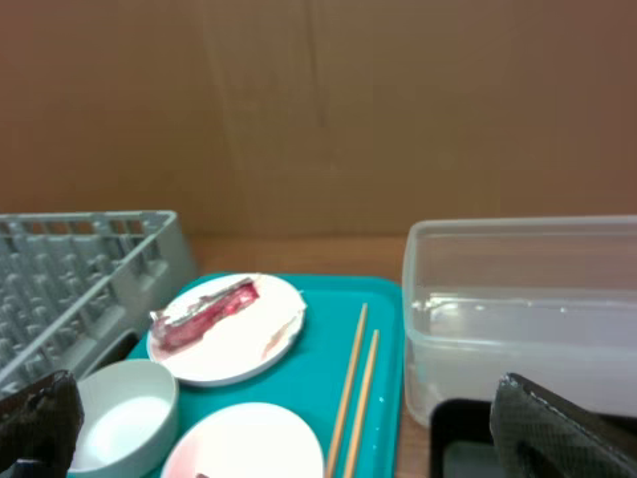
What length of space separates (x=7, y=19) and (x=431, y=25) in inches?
24.46

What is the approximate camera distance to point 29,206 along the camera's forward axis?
0.811 m

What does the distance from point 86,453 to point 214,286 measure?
0.789ft

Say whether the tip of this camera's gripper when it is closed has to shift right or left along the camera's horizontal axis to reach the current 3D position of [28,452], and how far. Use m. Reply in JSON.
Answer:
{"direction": "left", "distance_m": 0.045}

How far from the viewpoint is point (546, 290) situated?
19.26 inches

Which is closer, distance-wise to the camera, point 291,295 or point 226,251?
point 291,295

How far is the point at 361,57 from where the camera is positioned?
539 millimetres

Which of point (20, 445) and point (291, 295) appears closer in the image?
point (20, 445)

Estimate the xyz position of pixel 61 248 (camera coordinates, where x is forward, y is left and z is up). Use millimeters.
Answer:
(657, 411, -16)

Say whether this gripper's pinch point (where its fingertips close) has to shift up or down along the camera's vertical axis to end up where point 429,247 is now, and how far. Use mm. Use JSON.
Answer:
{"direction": "up", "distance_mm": 25}

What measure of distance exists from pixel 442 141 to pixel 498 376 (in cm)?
33.5

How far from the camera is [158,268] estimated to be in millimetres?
554

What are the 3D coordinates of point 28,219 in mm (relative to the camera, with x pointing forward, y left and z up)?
(686, 490, 32)

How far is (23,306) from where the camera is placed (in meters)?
0.601

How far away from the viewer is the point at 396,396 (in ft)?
1.306

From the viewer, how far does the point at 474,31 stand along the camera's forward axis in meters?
0.500

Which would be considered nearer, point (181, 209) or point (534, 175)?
point (534, 175)

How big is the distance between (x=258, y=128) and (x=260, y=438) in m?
0.418

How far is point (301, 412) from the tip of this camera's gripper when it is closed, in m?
0.334

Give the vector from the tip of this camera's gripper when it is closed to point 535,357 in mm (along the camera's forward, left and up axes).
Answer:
(214, -157, -48)

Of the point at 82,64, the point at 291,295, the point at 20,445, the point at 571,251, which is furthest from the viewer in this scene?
the point at 82,64

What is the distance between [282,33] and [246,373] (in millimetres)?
413

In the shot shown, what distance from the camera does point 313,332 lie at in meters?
0.496

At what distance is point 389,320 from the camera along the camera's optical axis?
19.47 inches

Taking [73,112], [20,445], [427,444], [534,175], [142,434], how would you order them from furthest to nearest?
[73,112] > [534,175] > [142,434] > [427,444] > [20,445]

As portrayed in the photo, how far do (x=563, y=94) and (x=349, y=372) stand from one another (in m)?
0.398

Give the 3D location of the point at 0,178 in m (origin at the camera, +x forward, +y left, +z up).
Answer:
(0.793, 0.625, 0.119)
